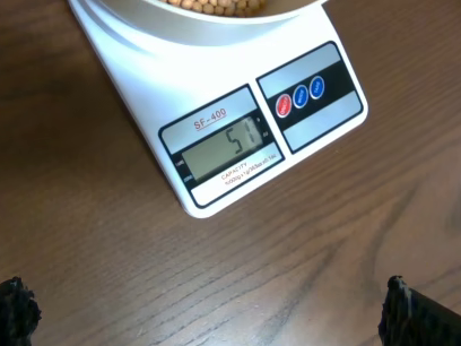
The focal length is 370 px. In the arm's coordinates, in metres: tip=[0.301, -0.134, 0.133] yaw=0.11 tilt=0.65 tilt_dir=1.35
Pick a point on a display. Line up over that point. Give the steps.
Display: at (235, 141)
Where the gripper would land: (157, 263)
Offset right in the picture: about 0.045 m
Offset up in the picture: about 0.076 m
Picture right, in the arm's axes = (cos(yaw), sin(yaw)) = (cos(0.11), sin(0.11)) = (0.994, 0.110)
Picture up, in the arm's axes = (-sin(yaw), cos(yaw)) = (-0.110, 0.994)
Move = offset right * picture right + offset up * picture up = 0.045 * (0.994, 0.110) + 0.076 * (-0.110, 0.994) = (0.036, 0.080) m
New position = tip + move = (0.301, -0.134) + (0.036, 0.080) = (0.337, -0.054) m
Distance to move = sqrt(0.036^2 + 0.080^2) = 0.088 m
Lined up before the move (within 0.02 m)? 0.088 >= 0.02, so no
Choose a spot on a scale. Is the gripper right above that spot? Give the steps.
Scale: at (240, 106)
Where the gripper would land: (157, 263)
Offset right in the picture: about 0.047 m
Offset up in the picture: about 0.097 m
Picture right, in the arm's axes = (cos(yaw), sin(yaw)) = (cos(0.11), sin(0.11)) = (0.994, 0.110)
Picture up, in the arm's axes = (-sin(yaw), cos(yaw)) = (-0.110, 0.994)
Move = offset right * picture right + offset up * picture up = 0.047 * (0.994, 0.110) + 0.097 * (-0.110, 0.994) = (0.036, 0.102) m
New position = tip + move = (0.301, -0.134) + (0.036, 0.102) = (0.337, -0.032) m
Distance to move = sqrt(0.036^2 + 0.102^2) = 0.108 m
Lined up (within 0.02 m)? 0.108 >= 0.02, so no
